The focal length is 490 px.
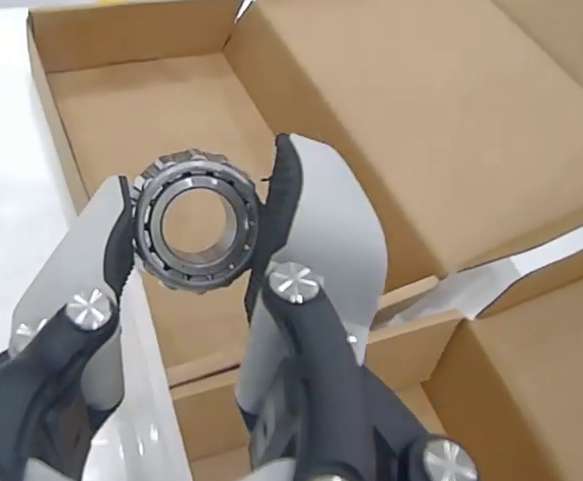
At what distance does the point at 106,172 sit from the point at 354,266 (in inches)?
12.77

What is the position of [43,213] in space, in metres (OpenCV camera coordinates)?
(-0.188, -0.017, 0.340)

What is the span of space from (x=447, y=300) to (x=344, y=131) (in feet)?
0.480

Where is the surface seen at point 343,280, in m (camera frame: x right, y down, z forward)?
(0.009, 0.008, 0.098)

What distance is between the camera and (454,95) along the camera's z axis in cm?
42.7

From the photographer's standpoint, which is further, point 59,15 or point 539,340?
point 59,15

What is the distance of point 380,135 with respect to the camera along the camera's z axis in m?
0.401

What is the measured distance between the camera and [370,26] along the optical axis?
451 millimetres

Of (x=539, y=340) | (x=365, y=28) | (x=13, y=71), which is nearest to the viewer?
(x=539, y=340)

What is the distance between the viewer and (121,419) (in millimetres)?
293

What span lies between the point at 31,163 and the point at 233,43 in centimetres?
23.9

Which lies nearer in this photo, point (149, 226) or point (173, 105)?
point (149, 226)

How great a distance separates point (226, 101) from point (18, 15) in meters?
0.231

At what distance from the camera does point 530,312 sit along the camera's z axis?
1.088 ft

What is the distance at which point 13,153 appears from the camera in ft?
1.162

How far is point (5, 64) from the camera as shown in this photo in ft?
1.281

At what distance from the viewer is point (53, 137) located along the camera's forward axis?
0.351 metres
